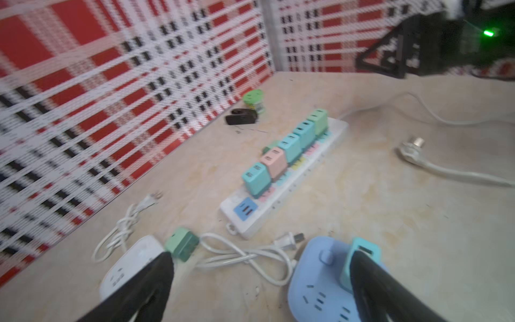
> Is the right half of the image free of the white power strip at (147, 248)?
Yes
> With the camera held level facing south, which way from centre lies the white power strip, west or east?
East
